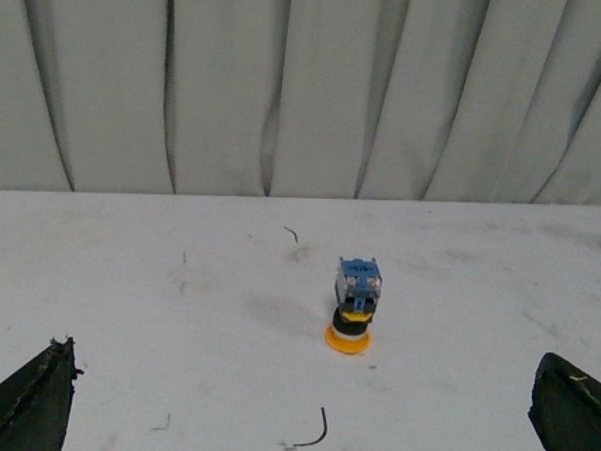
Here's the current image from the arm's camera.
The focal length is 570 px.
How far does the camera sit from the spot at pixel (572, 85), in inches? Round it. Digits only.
25
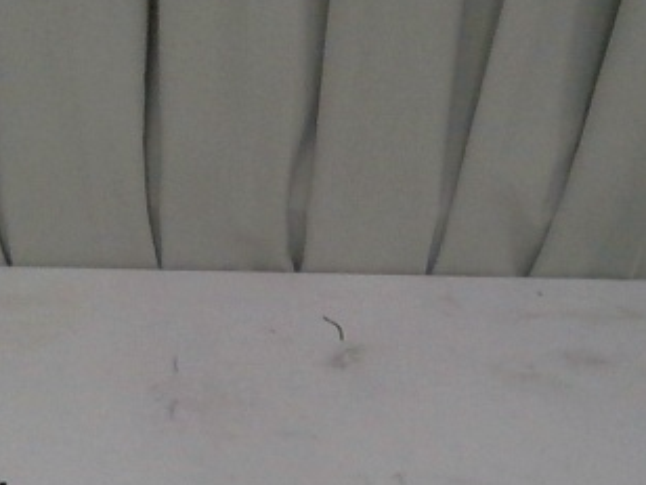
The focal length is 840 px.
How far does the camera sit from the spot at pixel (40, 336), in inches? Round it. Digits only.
23
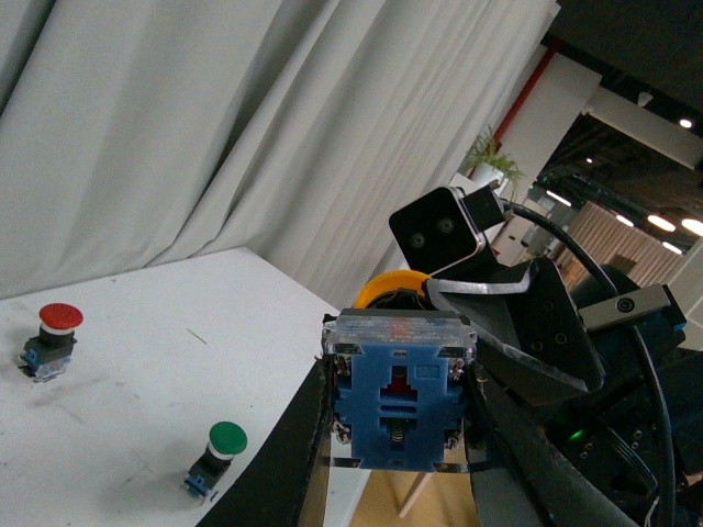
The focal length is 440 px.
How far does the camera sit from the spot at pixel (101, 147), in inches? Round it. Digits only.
19
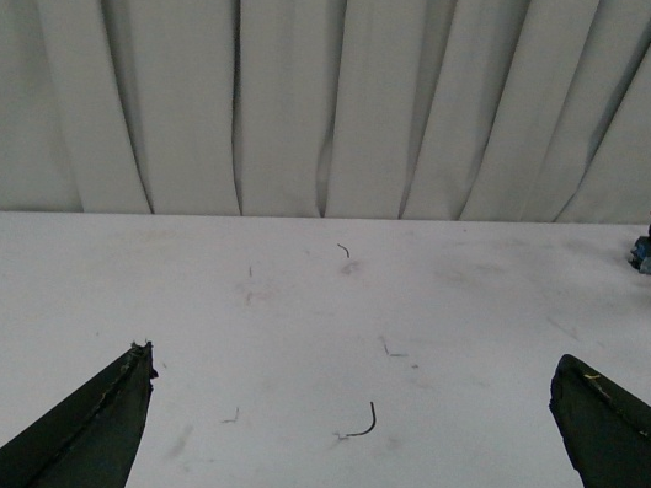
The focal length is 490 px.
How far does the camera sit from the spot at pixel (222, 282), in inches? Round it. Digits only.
22
